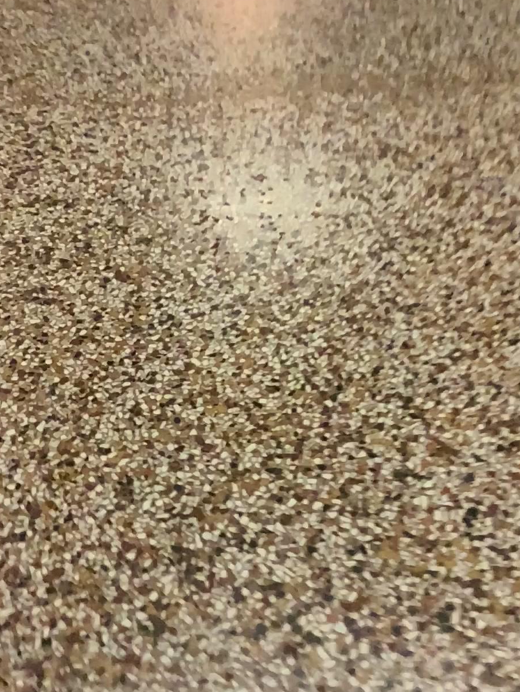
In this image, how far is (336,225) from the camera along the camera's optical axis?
6.44 ft

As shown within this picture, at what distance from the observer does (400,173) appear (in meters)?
2.10

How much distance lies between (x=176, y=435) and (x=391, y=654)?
515mm

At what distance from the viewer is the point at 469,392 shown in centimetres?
158

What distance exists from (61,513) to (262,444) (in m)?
0.34

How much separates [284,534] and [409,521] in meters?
0.19

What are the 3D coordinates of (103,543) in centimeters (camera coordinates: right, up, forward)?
(-24, -30, 138)

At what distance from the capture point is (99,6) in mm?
2871

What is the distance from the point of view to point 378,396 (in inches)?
62.4

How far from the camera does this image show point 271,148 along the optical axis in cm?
220

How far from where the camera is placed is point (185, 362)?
167 centimetres

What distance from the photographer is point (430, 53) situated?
255cm

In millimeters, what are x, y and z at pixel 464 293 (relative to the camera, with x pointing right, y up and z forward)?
(399, 101, 1775)

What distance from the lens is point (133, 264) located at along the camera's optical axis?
189cm

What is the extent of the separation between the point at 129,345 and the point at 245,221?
1.46ft

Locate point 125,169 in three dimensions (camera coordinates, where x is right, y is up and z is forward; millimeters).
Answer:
(-317, 416, 2150)

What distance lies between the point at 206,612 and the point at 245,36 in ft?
6.20
